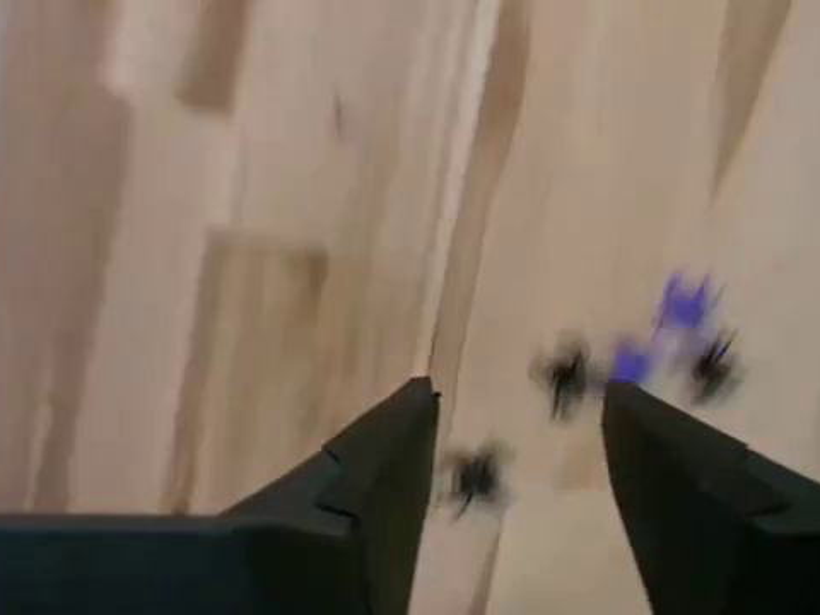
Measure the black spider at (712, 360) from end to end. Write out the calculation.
Actual size ~ 2.3 cm
Endpoints: (710, 341), (717, 394)
Apparent size = sqrt((717 - 710)**2 + (394 - 341)**2) = 53 px
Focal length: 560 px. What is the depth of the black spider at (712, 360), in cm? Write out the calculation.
Depth = focal length * actual size / apparent size = 560 * 2.3 / 53 = 24.3 cm
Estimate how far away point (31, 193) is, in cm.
18.7
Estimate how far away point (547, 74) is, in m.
0.217
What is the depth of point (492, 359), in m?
0.219
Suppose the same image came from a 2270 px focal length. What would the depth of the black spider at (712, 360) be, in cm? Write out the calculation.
Depth = focal length * actual size / apparent size = 2270 * 2.3 / 53 = 98.5 cm
